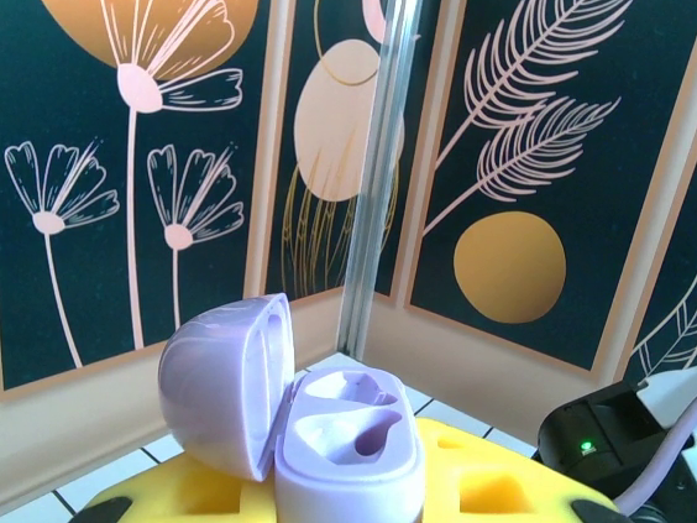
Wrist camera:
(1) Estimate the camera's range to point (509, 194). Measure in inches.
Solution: 29.6
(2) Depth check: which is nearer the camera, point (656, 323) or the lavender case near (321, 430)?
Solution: lavender case near (321, 430)
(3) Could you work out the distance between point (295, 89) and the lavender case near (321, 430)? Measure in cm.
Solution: 66.0
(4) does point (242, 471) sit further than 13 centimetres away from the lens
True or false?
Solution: false
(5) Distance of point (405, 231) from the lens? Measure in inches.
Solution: 34.1
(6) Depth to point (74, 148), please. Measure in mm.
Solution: 460
